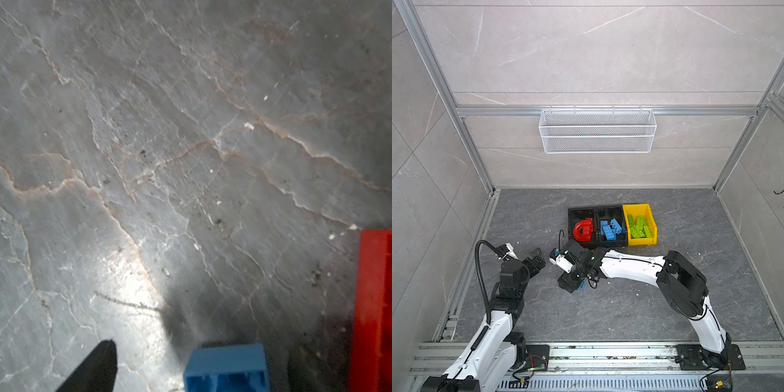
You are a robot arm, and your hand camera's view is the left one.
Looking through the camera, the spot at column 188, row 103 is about 12.9 cm away.
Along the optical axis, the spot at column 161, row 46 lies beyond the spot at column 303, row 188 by 2.0 cm.
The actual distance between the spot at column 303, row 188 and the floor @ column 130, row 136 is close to 8.8 cm.
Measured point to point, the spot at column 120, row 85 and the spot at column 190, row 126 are 4.3 cm apart.
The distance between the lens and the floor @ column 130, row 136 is 13.4 cm.
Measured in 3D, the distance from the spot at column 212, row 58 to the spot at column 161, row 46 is 2.8 cm.
